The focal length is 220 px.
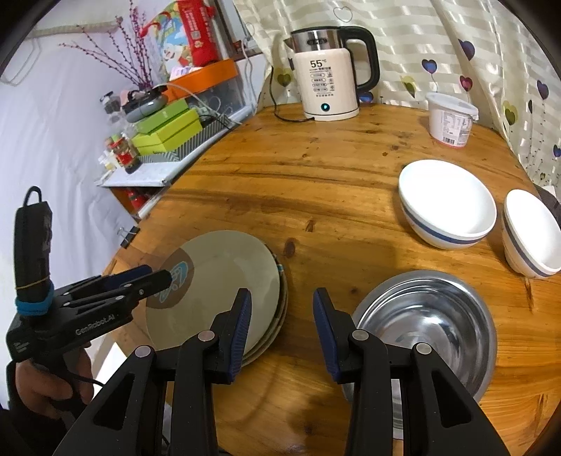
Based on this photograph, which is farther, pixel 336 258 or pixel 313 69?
pixel 313 69

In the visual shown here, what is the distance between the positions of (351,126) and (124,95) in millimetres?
1050

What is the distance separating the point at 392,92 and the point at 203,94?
583 millimetres

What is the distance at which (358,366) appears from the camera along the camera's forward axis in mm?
63

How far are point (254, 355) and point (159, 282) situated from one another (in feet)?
0.354

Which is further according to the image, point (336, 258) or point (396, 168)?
point (396, 168)

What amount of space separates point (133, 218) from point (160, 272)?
1.124 meters

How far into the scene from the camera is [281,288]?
0.180 meters

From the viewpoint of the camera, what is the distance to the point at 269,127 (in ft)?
1.605

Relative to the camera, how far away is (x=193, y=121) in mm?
538

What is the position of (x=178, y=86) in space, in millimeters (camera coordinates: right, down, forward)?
(-311, -468, 489)

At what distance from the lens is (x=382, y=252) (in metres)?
0.207

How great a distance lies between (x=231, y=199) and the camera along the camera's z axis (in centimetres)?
32.8

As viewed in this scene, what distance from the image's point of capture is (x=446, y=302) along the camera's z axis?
0.132 metres

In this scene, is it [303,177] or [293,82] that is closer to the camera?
[303,177]

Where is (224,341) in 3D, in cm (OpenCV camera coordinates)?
(-2.2, 4.0, 7.5)

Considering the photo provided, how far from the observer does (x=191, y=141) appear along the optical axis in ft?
1.716

